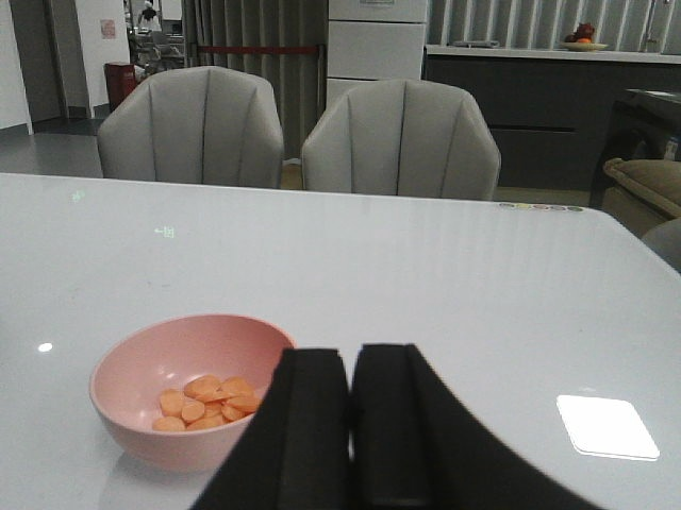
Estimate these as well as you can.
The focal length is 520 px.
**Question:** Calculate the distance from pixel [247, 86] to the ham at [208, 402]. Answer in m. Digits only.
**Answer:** 1.06

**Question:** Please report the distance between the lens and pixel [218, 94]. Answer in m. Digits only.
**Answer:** 1.32

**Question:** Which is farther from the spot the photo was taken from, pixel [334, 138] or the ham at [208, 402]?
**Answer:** pixel [334, 138]

